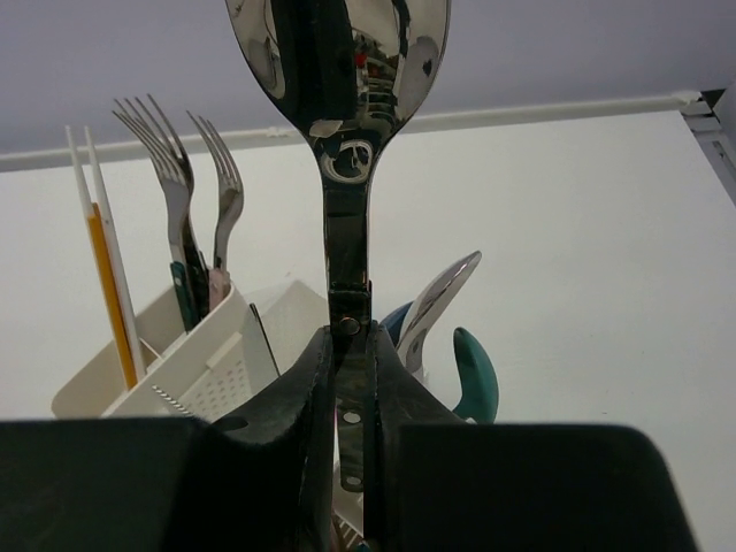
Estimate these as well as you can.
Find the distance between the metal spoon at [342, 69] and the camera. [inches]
Depth: 3.8 inches.
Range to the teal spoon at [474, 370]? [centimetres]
Roughly 17.9 centimetres from the viewpoint.
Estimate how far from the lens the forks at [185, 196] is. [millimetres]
276 millimetres from the camera.
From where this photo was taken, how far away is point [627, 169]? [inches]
Close to 19.2 inches.
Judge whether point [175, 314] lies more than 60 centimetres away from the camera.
nope
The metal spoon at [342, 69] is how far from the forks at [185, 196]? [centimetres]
Roughly 20.8 centimetres in a straight line.
